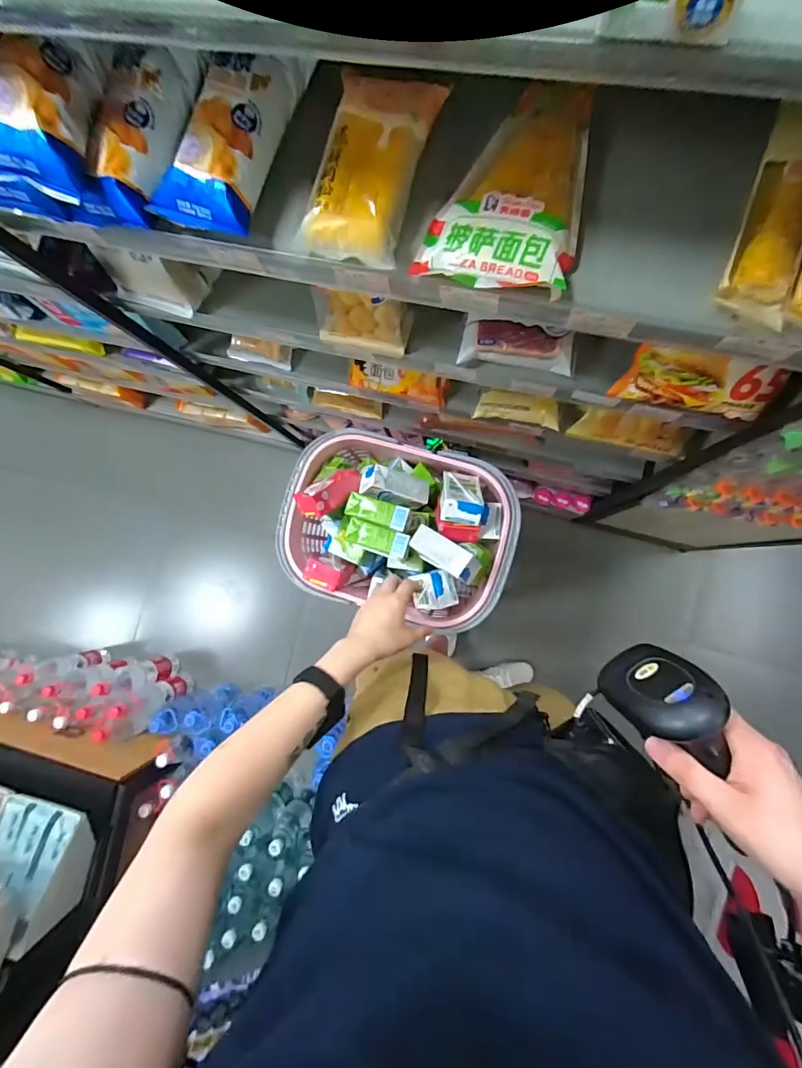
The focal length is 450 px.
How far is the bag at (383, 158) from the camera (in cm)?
41.3
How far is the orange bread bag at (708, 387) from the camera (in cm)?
49.3
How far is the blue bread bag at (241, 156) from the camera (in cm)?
43.1
